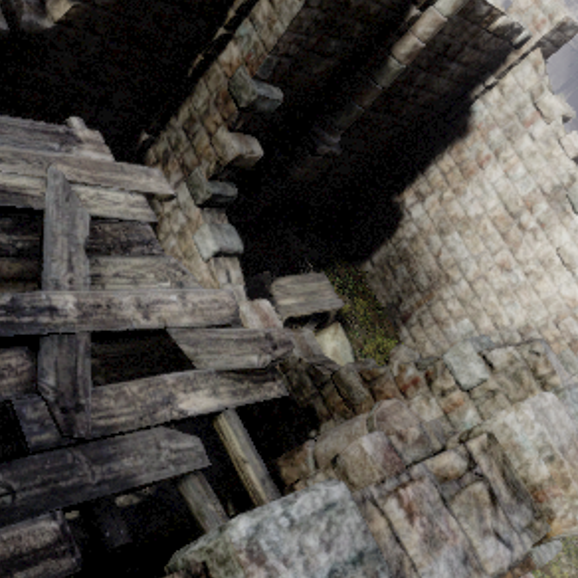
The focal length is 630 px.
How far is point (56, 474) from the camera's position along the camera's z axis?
3.65 metres

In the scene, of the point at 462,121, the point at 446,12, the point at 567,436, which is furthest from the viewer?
the point at 462,121

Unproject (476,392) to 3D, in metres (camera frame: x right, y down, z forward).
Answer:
(2.71, 1.61, 9.58)

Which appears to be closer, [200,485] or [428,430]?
[200,485]

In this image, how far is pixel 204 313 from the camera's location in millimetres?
5591

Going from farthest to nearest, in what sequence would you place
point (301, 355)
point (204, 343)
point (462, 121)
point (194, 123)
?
point (462, 121) > point (194, 123) > point (301, 355) > point (204, 343)

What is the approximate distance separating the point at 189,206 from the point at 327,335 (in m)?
6.06

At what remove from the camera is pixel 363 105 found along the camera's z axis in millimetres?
16150

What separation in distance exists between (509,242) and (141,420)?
52.8 feet

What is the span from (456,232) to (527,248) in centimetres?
209

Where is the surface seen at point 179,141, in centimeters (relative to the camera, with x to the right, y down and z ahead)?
(-234, -293, 1344)

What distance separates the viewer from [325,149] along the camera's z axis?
1664 centimetres

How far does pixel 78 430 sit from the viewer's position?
12.9 ft

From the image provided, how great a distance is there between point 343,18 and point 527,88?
6725 mm

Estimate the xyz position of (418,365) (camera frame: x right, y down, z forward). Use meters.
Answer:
(1.97, 1.27, 10.13)

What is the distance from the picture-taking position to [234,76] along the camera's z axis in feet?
40.7

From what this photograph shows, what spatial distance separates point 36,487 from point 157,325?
1826 millimetres

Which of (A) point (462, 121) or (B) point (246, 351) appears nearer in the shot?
(B) point (246, 351)

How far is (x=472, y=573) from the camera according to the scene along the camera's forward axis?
2878 mm

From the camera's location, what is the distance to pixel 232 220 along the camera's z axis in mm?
18446

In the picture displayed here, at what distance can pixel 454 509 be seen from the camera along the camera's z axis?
3.07 metres

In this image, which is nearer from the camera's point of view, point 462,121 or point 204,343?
point 204,343

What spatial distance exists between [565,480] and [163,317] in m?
3.13
